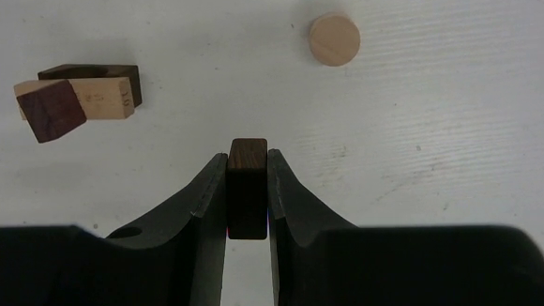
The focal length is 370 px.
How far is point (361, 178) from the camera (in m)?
0.27
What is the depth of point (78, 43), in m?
0.27
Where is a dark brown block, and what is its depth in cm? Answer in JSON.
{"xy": [247, 180], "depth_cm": 13.3}
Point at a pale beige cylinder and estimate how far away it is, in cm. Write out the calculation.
Position in the image: (335, 38)
Edges: (334, 12), (334, 66)
Size in the image = 66 - 12 = 54 px
Actual size ~ 3.0 cm
Distance = focal length * actual size / size in the image = 370 * 3.0 / 54 = 20.6 cm
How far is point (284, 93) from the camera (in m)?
0.26
